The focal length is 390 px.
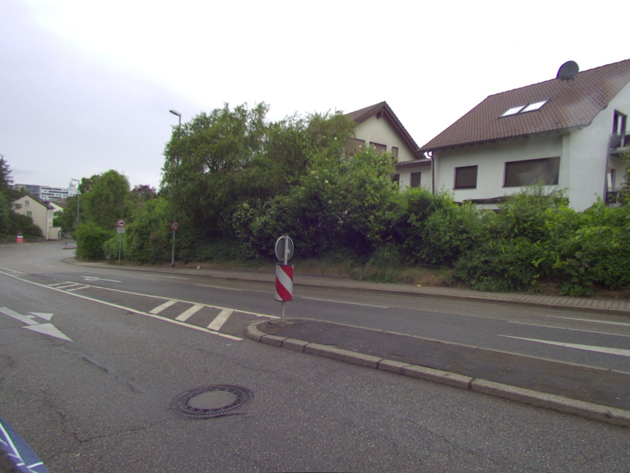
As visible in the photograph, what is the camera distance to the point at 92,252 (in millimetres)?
43466

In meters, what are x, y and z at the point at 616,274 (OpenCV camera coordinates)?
(8.43, 1.04, 11.00)

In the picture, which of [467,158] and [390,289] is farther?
[467,158]

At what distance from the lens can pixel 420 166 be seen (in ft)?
94.0

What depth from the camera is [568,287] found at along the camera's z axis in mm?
11640

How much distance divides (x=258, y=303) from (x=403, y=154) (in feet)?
88.1

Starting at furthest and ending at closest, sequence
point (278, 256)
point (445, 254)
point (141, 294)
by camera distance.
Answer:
point (278, 256), point (445, 254), point (141, 294)

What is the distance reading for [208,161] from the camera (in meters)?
23.0

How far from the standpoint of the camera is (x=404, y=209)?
1583cm

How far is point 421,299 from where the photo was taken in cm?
1260

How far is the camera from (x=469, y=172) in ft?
79.2

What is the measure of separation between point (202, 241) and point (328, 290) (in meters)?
13.5

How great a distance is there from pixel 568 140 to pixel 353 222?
37.6 feet

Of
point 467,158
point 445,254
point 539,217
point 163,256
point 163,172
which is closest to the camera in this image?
point 539,217

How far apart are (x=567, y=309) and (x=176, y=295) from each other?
11.4 meters

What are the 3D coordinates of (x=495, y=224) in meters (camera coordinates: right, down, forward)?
(6.46, -0.41, 14.12)

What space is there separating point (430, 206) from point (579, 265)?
18.3ft

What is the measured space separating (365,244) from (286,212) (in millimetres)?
4014

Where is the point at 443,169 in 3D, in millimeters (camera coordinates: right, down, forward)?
(8336, -4263, 25584)

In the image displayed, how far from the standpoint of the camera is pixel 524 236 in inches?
512

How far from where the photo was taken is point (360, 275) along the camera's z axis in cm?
1646

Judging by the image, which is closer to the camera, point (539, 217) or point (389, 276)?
point (539, 217)

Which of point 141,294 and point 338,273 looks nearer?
point 141,294
